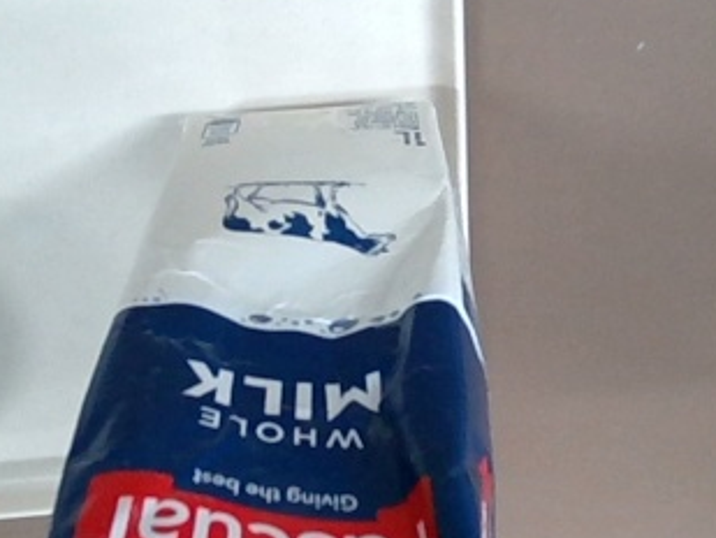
<question>depth from camera for the surface at (x=28, y=56)
Answer in mm. Reply in plain English.</question>
<answer>282 millimeters or so.</answer>
<question>Estimate how far from the lens the milk located at (x=269, y=464) is. Answer in mm. Reply in plain English.</question>
<answer>Around 138 millimeters.</answer>
<question>How far away from the viewer does the surface at (x=427, y=425) sit (mm)? Reply in plain English.</question>
<answer>Estimated at 145 millimeters.</answer>
<question>distance camera the surface at (x=564, y=386)
Answer in mm. Reply in plain English.</question>
<answer>It's about 346 millimeters away.</answer>
<question>Along the viewing direction, how far away is the surface at (x=649, y=451) (mm)? Reply in plain English.</question>
<answer>Approximately 362 millimeters.</answer>
